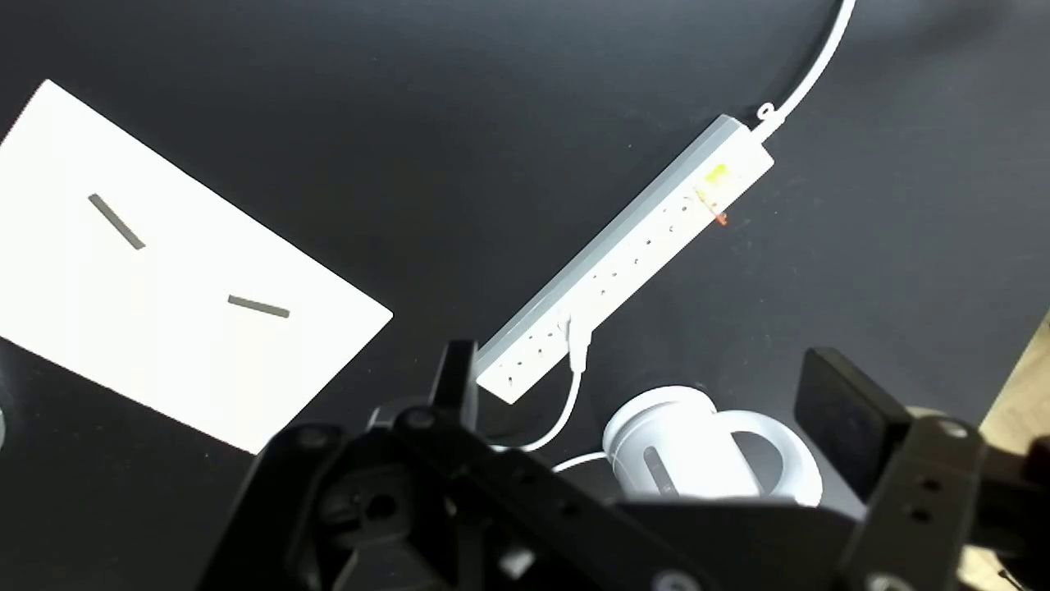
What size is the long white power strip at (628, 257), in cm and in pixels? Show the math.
Actual size ≈ 33.6 cm
Edges: (490, 391), (755, 136)
Size in the image = √((755 - 490)² + (391 - 136)²) = 368 px
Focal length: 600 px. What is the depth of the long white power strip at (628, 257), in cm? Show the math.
Depth = focal length × actual size / size in the image = 600 × 33.6 / 368 = 54.8 cm
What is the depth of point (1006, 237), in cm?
65.4
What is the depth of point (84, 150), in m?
0.446
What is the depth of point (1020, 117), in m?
0.578
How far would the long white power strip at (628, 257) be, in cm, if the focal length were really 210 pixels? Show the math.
Depth = focal length × actual size / size in the image = 210 × 33.6 / 368 = 19.2 cm
